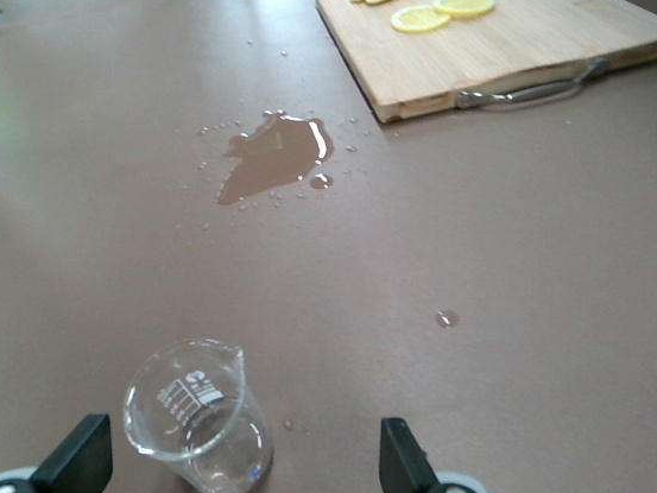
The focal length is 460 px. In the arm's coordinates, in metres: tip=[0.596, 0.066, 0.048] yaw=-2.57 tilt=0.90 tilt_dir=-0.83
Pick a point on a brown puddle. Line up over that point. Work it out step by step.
Brown puddle: at (283, 150)
Where the gripper would land: (283, 479)
Gap right in the picture ≈ 0.006 m
Gap up in the picture ≈ 0.263 m
Picture right, in the arm's axes = (cos(yaw), sin(yaw)) = (cos(-2.57), sin(-2.57)) = (-0.841, -0.541)
Picture up, in the arm's axes = (-sin(yaw), cos(yaw)) = (0.541, -0.841)
Move = gap right × picture right + gap up × picture up = 0.006 × (-0.841, -0.541) + 0.263 × (0.541, -0.841) = (0.137, -0.224) m
Target = tip + move = (0.596, 0.066) + (0.137, -0.224) = (0.733, -0.158) m
Length of the move = √(0.137² + (-0.224)²) = 0.263 m
Lined up before moving (within 0.02 m)? 0.263 ≥ 0.02, so no
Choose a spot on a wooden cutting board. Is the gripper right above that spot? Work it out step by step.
Wooden cutting board: at (553, 23)
Where the gripper would land: (283, 479)
Gap right in the picture ≈ 0.257 m
Gap up in the picture ≈ 0.358 m
Picture right, in the arm's axes = (cos(yaw), sin(yaw)) = (cos(-2.57), sin(-2.57)) = (-0.841, -0.541)
Picture up, in the arm's axes = (-sin(yaw), cos(yaw)) = (0.541, -0.841)
Move = gap right × picture right + gap up × picture up = 0.257 × (-0.841, -0.541) + 0.358 × (0.541, -0.841) = (-0.022, -0.440) m
Target = tip + move = (0.596, 0.066) + (-0.022, -0.440) = (0.574, -0.374) m
Length of the move = √((-0.022)² + (-0.440)²) = 0.441 m
Lined up (within 0.02 m)? 0.441 ≥ 0.02, so no
